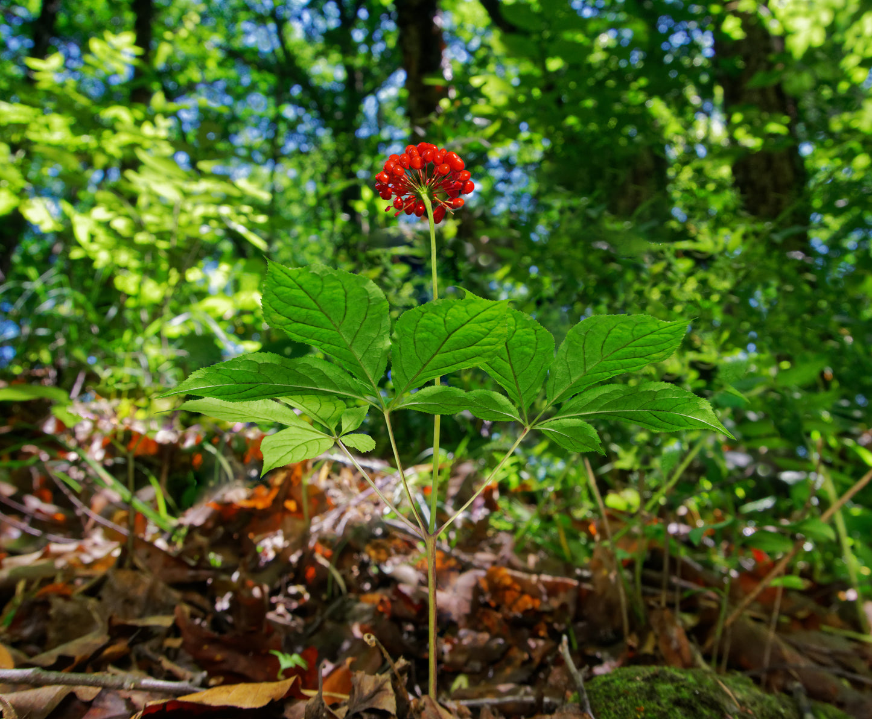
Input: Find the depth of the thin green stem seen at [437, 379]. Roughly is fine. Write numbers in words.
Output: twenty-seven centimetres
Input: Determine whether the ginseng plant seen at [428, 364] is narrower than 11 centimetres. Yes or no?
Output: no
Input: How far does the ginseng plant seen at [428, 364] lie from the point of view of this shot? Roughly is fine. Write numbers in words.
Output: twenty-six centimetres
